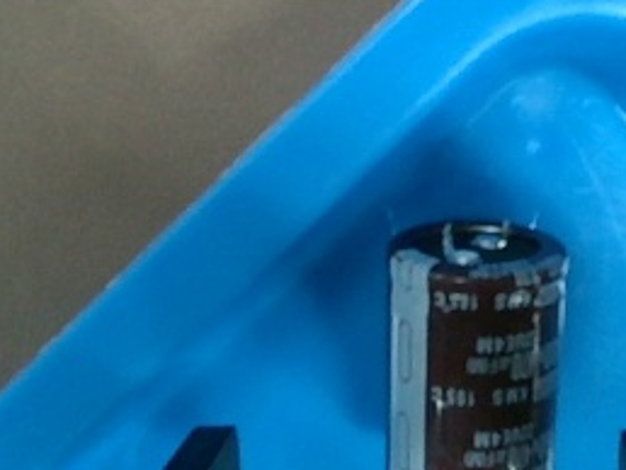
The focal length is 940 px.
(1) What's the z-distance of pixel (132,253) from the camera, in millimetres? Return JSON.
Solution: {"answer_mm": 179}
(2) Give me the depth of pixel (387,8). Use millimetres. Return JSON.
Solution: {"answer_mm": 162}
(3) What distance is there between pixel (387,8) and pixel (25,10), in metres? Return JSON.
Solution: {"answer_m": 0.061}
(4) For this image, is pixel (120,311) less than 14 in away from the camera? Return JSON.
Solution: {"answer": true}
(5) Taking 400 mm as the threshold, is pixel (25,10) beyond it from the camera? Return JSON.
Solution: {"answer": false}
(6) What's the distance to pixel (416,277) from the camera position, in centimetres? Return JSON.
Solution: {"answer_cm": 14.8}
